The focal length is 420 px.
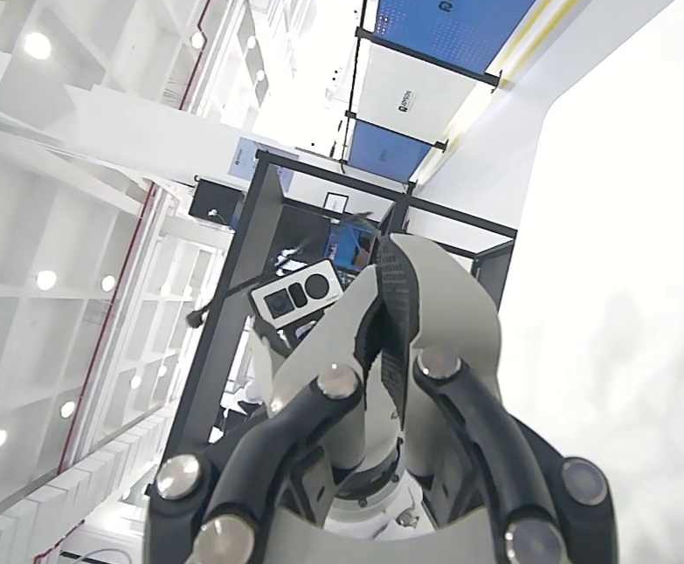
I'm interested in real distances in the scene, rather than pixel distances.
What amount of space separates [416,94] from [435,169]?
973 millimetres

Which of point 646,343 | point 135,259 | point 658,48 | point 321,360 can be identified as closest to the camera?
point 321,360

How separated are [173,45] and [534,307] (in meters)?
5.05

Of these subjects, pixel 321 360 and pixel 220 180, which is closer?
pixel 321 360

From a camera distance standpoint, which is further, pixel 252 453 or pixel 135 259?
pixel 135 259

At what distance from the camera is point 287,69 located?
18.228ft

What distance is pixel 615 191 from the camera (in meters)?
0.40

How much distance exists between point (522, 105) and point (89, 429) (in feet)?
16.64

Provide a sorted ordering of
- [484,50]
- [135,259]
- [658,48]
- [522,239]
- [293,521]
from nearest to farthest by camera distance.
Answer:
[293,521]
[658,48]
[522,239]
[484,50]
[135,259]

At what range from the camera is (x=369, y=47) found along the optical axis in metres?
3.42

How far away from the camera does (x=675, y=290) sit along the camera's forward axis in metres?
0.29

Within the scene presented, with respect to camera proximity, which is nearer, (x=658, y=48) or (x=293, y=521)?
(x=293, y=521)

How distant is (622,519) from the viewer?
0.974 ft

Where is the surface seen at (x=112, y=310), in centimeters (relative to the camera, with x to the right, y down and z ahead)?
(-230.9, 30.5, 453.6)

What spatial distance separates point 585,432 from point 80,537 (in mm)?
5716

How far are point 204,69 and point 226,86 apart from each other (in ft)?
1.75

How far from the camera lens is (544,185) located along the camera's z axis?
576 millimetres

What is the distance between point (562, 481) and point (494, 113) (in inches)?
147.54

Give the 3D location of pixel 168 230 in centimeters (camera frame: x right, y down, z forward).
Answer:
(-180.0, -49.4, 451.4)

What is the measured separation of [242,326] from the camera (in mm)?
1096

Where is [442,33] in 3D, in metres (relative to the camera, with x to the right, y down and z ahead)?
(0.734, -1.889, 3.043)

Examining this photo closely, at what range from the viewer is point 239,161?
3204 mm

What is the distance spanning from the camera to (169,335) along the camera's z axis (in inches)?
218.75
